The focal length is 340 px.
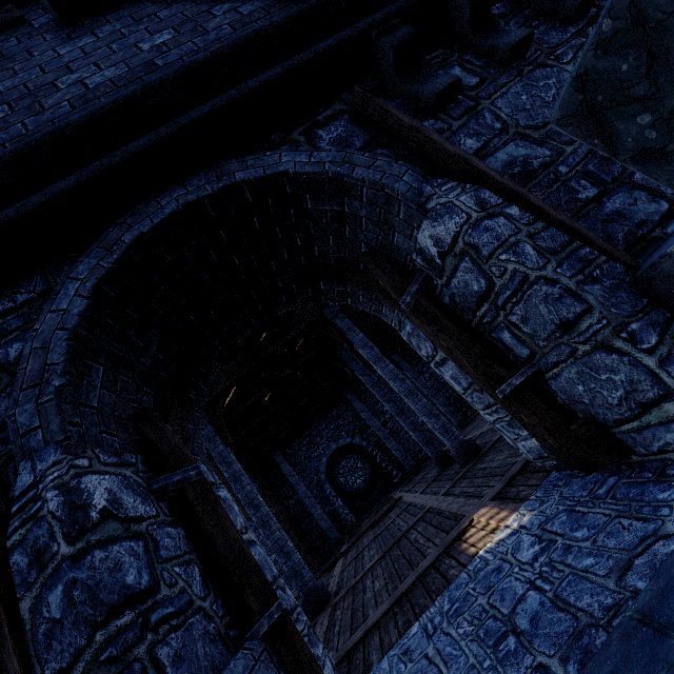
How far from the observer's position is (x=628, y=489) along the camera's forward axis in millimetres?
2336

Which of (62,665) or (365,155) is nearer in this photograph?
(62,665)

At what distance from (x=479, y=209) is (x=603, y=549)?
226cm

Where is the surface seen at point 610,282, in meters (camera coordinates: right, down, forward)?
(1.63, -0.32, 2.01)

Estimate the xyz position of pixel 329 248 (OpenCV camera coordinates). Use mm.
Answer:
(-84, -943, 3572)

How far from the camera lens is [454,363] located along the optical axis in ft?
12.2

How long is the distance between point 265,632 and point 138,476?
1.34m

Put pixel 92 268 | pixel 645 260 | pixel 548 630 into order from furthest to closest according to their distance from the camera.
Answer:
pixel 92 268, pixel 645 260, pixel 548 630

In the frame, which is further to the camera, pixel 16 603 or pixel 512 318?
pixel 512 318

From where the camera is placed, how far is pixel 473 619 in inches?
97.3

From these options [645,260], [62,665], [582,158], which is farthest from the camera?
[582,158]

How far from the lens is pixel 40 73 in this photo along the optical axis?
9.36ft

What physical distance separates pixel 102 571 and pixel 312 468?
18.2 meters

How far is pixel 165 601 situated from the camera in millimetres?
1793

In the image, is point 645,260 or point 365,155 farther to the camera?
point 365,155

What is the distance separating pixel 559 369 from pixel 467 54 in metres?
3.24

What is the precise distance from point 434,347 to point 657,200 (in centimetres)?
216

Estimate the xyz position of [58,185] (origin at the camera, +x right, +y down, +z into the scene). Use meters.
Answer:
(-1.95, -1.06, 2.36)

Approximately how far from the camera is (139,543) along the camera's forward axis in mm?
1924

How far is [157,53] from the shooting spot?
113 inches

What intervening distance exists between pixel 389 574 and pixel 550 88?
6570 mm

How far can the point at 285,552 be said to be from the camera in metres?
7.44

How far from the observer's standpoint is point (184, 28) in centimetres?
300
